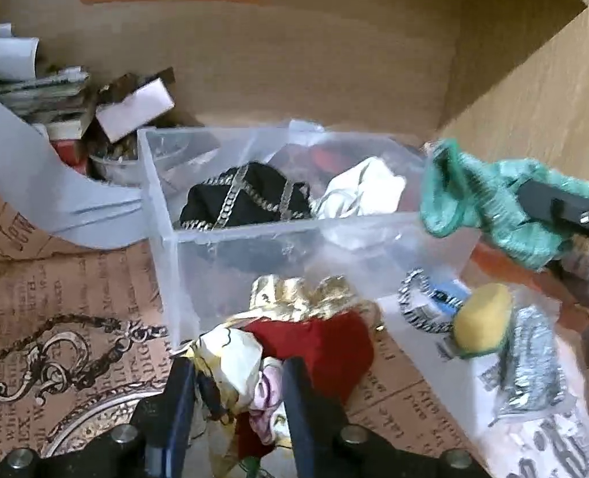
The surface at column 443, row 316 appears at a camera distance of 25.2 cm.
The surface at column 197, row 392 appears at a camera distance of 10.5 cm.
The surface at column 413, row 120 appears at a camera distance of 52.7 cm.
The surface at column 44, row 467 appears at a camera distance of 5.3 cm.
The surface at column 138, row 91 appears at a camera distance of 29.4 cm.
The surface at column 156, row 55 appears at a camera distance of 33.7 cm.
